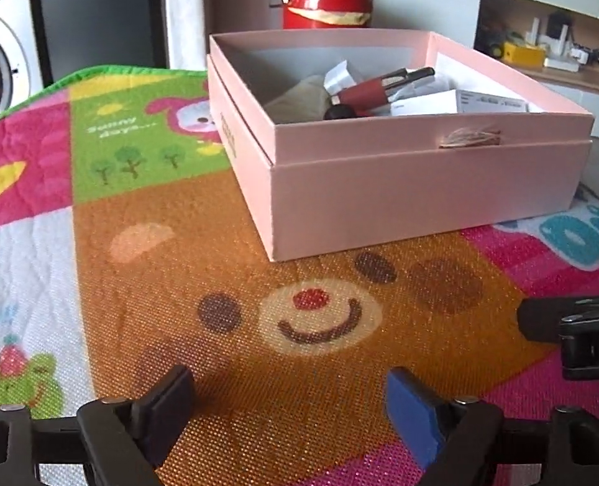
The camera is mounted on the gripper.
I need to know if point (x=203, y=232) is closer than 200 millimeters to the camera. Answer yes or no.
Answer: no
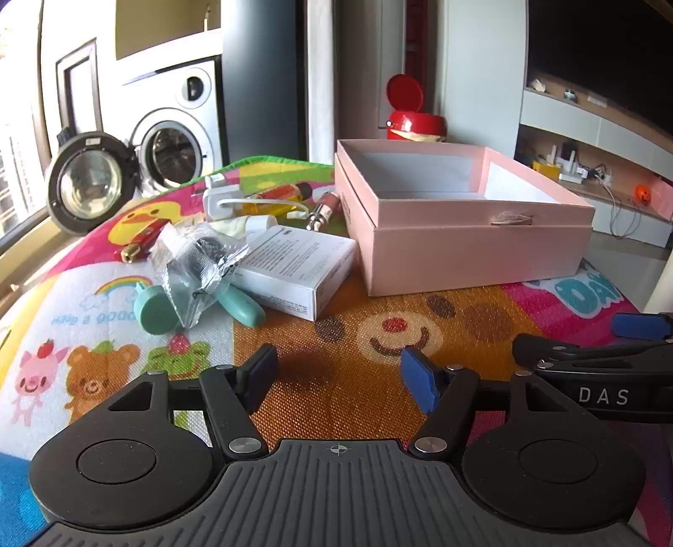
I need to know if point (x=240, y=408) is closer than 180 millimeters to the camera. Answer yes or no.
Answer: yes
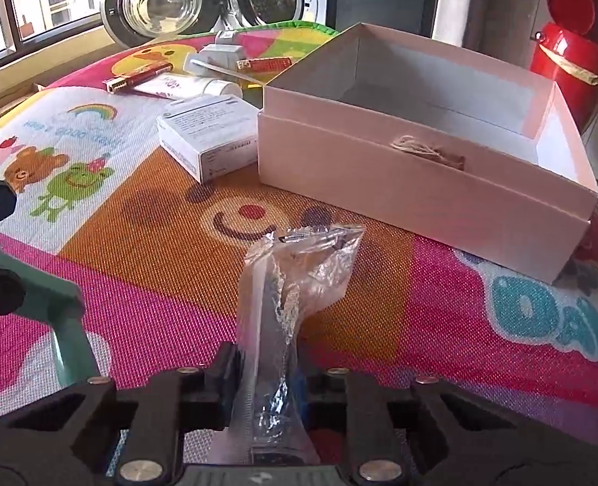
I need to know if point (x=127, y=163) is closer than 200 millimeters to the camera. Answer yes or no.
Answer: no
